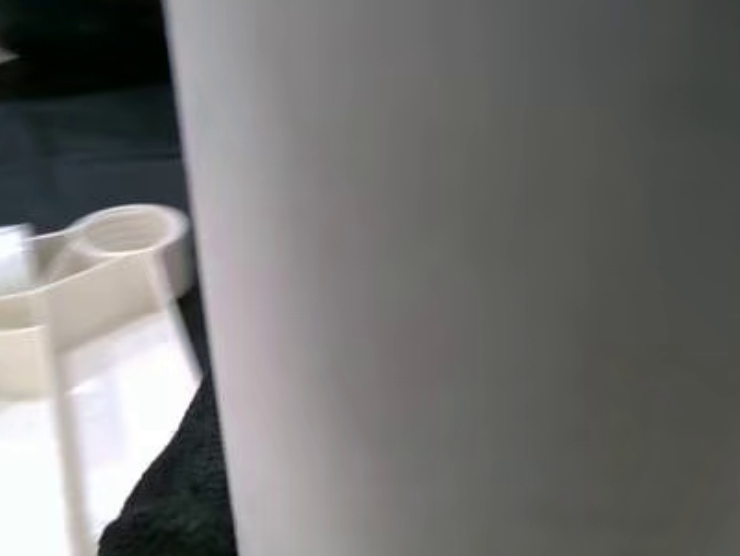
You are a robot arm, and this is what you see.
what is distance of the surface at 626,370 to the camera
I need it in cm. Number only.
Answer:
5
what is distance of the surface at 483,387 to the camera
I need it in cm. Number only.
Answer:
5
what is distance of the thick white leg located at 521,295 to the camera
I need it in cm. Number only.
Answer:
5
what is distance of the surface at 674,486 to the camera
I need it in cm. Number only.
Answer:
6
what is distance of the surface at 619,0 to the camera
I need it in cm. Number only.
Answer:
4
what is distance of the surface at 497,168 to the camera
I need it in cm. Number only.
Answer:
5
